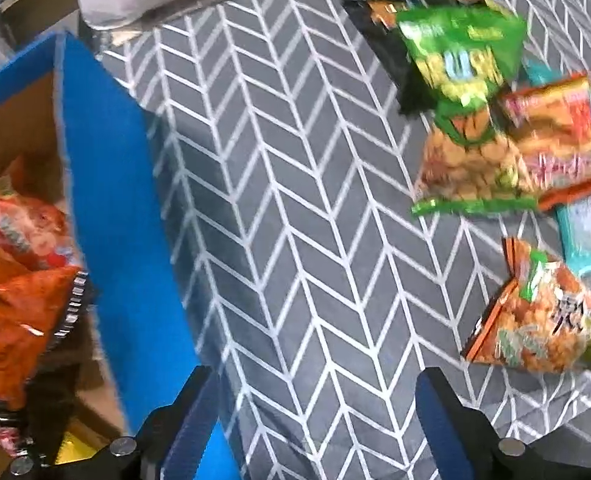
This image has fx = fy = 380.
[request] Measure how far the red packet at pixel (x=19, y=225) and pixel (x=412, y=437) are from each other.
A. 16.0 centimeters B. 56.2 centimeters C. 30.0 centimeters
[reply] C.
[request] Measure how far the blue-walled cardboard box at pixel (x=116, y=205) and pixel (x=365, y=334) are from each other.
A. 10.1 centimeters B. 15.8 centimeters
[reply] B.
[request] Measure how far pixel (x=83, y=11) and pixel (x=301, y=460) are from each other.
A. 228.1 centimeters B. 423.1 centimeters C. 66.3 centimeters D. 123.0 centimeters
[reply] C.
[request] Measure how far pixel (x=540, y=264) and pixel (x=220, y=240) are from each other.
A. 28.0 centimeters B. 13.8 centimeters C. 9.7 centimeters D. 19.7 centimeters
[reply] D.
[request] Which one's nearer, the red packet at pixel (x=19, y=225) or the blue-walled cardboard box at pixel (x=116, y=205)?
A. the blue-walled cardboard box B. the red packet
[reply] A.
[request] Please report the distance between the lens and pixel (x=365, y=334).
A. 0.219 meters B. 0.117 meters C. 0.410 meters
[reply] A.
